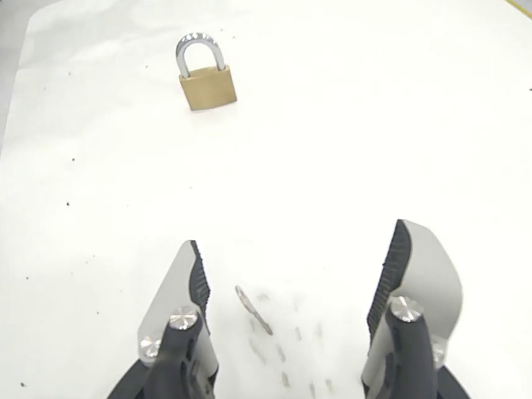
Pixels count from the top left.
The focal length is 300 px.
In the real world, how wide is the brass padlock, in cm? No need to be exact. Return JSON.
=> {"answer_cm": 4}
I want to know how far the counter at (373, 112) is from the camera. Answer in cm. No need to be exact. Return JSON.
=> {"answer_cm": 26}
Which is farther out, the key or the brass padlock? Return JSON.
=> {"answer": "brass padlock"}
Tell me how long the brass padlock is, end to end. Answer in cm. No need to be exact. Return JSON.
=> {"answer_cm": 6}
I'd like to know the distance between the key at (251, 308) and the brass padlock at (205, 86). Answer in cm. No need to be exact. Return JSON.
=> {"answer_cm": 20}
